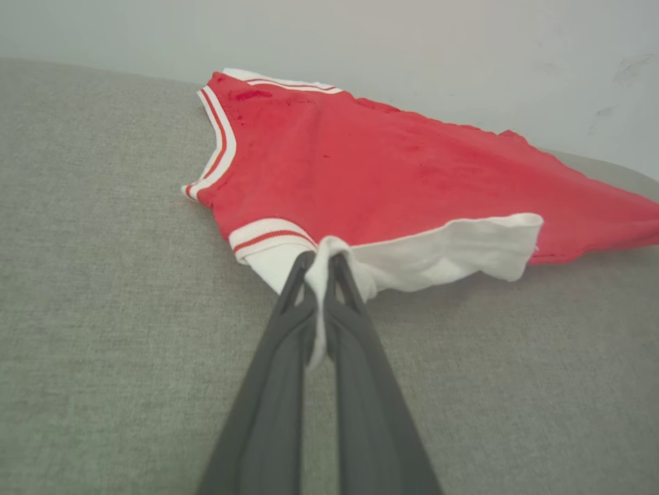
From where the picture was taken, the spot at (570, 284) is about 26.3 cm away.
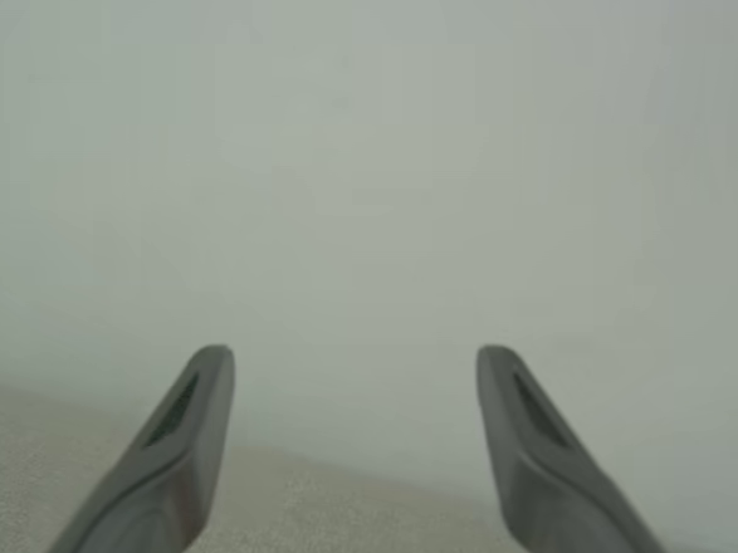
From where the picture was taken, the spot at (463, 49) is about 55.0 cm away.
